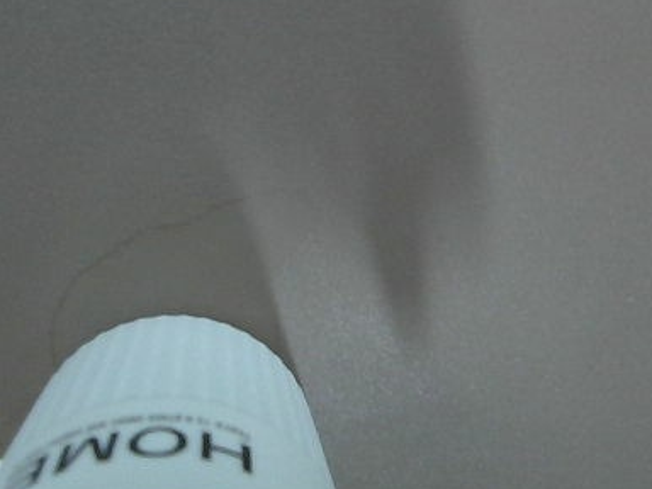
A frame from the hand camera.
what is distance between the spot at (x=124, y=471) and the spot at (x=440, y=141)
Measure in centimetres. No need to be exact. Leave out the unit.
12
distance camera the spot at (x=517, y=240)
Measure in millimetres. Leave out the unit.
217
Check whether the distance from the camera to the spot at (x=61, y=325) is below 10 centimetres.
no
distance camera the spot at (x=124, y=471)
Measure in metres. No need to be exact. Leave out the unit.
0.13
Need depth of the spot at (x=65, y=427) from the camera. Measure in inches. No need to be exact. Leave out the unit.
6
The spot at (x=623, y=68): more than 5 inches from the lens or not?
yes
